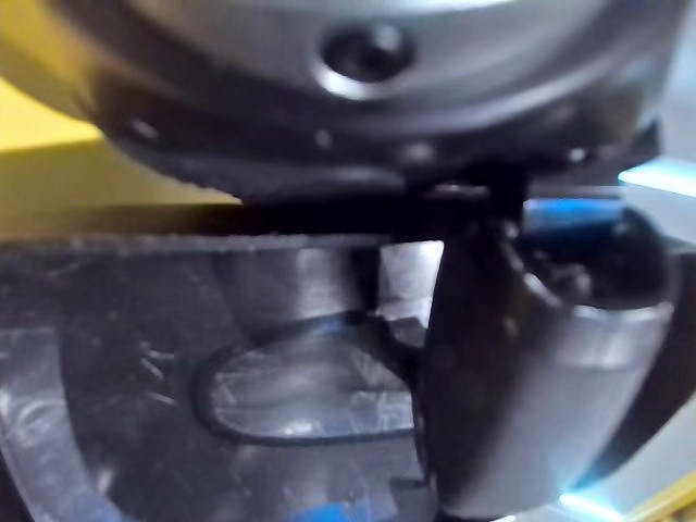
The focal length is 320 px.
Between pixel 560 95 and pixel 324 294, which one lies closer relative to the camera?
pixel 560 95

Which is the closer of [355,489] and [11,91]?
[11,91]

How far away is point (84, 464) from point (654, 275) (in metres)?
0.144

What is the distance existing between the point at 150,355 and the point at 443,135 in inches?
4.17

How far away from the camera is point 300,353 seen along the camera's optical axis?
107 millimetres

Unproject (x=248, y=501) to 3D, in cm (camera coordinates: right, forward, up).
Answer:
(-3.9, 11.1, -7.6)

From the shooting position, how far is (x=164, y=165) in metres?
0.050

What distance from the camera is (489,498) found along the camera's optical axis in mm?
55

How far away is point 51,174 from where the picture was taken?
8.5 centimetres

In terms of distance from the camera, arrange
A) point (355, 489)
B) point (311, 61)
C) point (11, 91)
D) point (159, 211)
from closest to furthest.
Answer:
point (311, 61), point (159, 211), point (11, 91), point (355, 489)

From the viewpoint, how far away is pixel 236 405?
109 millimetres

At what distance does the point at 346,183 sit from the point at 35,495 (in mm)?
118

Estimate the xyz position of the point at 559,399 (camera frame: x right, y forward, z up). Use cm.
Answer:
(2.6, 4.2, -1.6)

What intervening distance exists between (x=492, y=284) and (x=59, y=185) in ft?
0.355

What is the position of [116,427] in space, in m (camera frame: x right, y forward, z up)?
(-0.077, 0.101, -0.047)

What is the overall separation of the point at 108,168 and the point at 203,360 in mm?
60

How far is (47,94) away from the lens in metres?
0.084

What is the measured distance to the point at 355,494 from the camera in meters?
0.117

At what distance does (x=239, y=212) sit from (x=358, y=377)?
71 millimetres

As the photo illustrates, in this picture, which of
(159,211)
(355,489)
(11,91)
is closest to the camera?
(159,211)

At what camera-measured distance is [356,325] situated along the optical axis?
10.7 centimetres

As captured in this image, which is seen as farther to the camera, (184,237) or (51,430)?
(51,430)

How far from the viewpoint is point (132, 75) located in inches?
1.56
